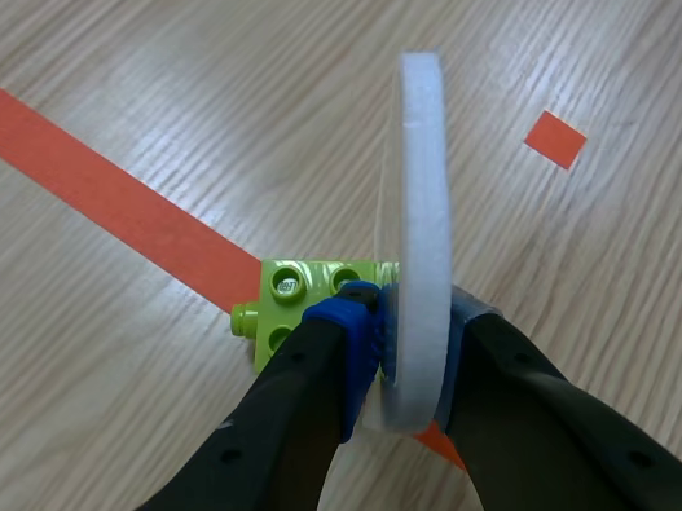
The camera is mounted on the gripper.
Operator: The lime-green brick seen at (293, 296) and the surface at (435, 362): which is further from the camera?
Robot: the lime-green brick seen at (293, 296)
Operator: What's the distance to the white foam card seen at (422, 210) from the camera position?
Robot: approx. 94 millimetres
Operator: How much is the distance from the white foam card seen at (422, 210) to the lime-green brick seen at (293, 296)?
Robot: approx. 87 millimetres
Operator: Distance of the surface at (517, 449) from the lens?
Robot: approx. 97 millimetres
